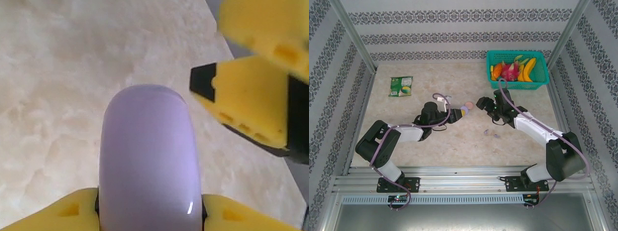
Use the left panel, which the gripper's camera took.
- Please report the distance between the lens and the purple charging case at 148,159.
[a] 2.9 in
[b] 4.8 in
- [a] 2.9 in
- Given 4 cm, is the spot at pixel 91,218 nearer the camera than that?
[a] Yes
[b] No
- [b] No
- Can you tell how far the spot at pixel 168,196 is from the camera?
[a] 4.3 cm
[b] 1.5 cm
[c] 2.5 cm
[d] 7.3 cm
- [d] 7.3 cm
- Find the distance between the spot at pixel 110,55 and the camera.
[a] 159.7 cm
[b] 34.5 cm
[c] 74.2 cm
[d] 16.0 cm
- [b] 34.5 cm
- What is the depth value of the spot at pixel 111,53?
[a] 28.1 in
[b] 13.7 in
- [b] 13.7 in
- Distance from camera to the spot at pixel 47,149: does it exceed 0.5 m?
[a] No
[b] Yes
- [a] No
